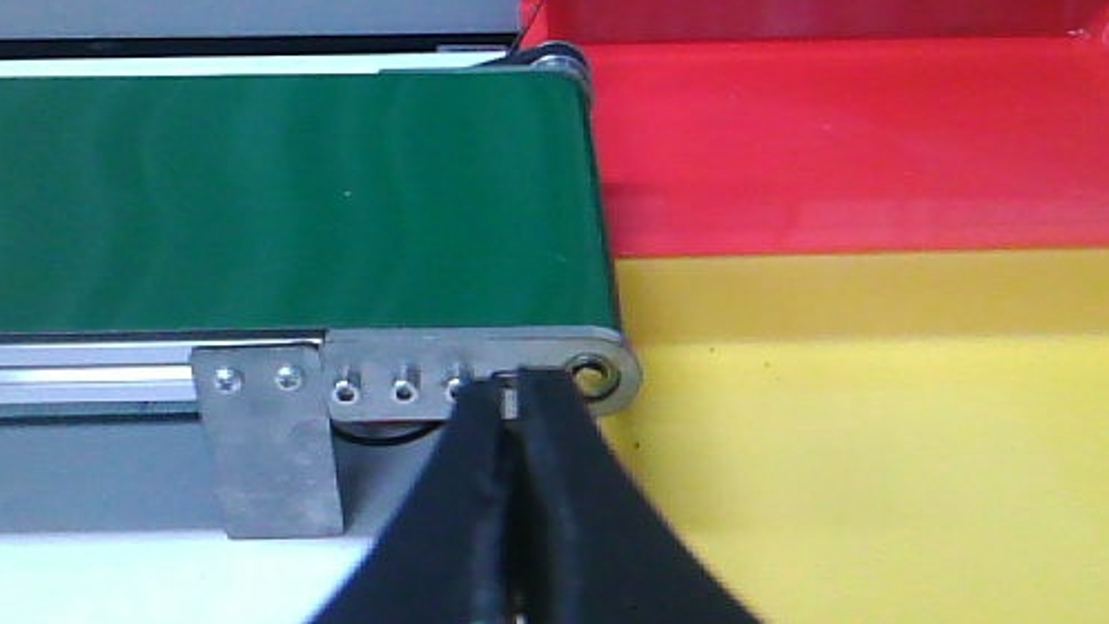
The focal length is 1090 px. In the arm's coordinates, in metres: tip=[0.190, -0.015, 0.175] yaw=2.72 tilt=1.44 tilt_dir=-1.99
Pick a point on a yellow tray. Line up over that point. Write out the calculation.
Yellow tray: at (914, 433)
Where the gripper would land: below the image
Gap right in the image ≈ 0.117 m
Gap up in the image ≈ 0.175 m
Image right, in the arm's axes = (cos(yaw), sin(yaw)) = (cos(2.72), sin(2.72)) = (-0.912, 0.409)
Image up, in the arm's axes = (-sin(yaw), cos(yaw)) = (-0.409, -0.912)
Move = gap right × image right + gap up × image up = 0.117 × (-0.912, 0.409) + 0.175 × (-0.409, -0.912) = (-0.178, -0.112) m
Target = tip + move = (0.190, -0.015) + (-0.178, -0.112) = (0.012, -0.127) m
Distance to move = √((-0.178)² + (-0.112)²) = 0.210 m
Already lined up (within 0.02 m)? 0.210 ≥ 0.02, so no
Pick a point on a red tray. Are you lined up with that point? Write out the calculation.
Red tray: at (871, 110)
Where the gripper would land: below the image
Gap right in the image ≈ 0.164 m
Gap up in the image ≈ 0.388 m
Image right, in the arm's axes = (cos(yaw), sin(yaw)) = (cos(2.72), sin(2.72)) = (-0.912, 0.409)
Image up, in the arm's axes = (-sin(yaw), cos(yaw)) = (-0.409, -0.912)
Move = gap right × image right + gap up × image up = 0.164 × (-0.912, 0.409) + 0.388 × (-0.409, -0.912) = (-0.308, -0.287) m
Target = tip + move = (0.190, -0.015) + (-0.308, -0.287) = (-0.118, -0.302) m
Distance to move = √((-0.308)² + (-0.287)²) = 0.421 m
Lined up (within 0.02 m)? 0.421 ≥ 0.02, so no
